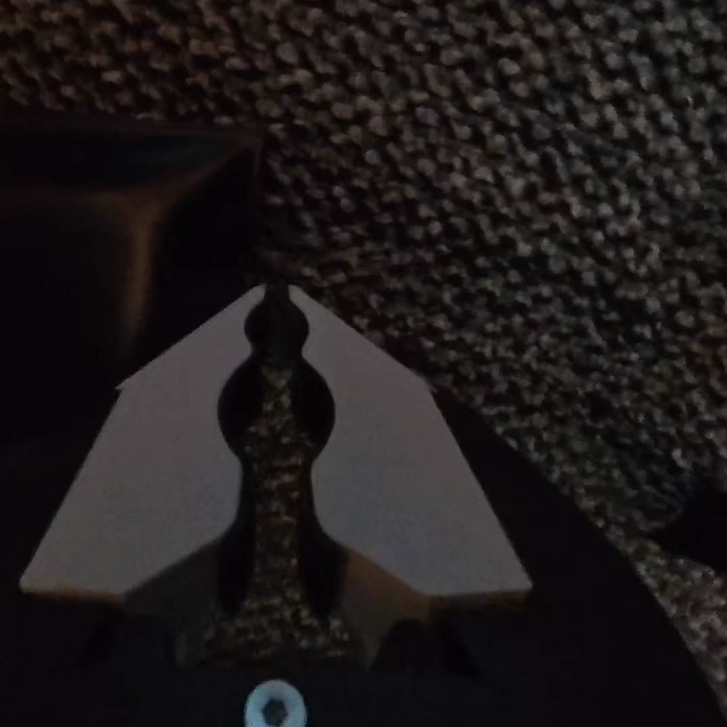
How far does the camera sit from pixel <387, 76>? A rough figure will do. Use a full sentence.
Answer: Pixel <387, 76> lies at roughly 6 inches from the camera.
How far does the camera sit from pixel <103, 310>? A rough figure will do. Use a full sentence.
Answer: Pixel <103, 310> lies at roughly 6 inches from the camera.
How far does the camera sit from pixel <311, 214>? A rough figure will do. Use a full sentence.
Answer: Pixel <311, 214> lies at roughly 6 inches from the camera.
